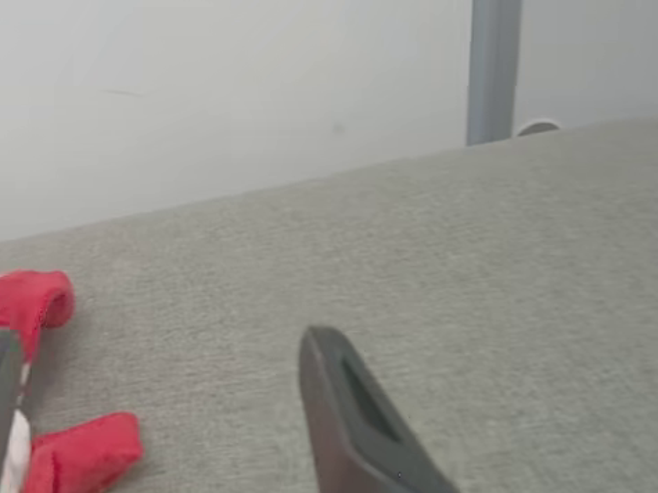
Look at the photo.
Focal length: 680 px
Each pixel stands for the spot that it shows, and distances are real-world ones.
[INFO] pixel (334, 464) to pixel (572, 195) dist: 26.1 centimetres
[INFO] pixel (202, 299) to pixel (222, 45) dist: 24.0 centimetres
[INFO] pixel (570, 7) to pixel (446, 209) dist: 31.1 centimetres
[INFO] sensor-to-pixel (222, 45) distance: 45.2 centimetres
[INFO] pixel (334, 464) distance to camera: 8.7 centimetres
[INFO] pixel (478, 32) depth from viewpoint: 53.5 centimetres
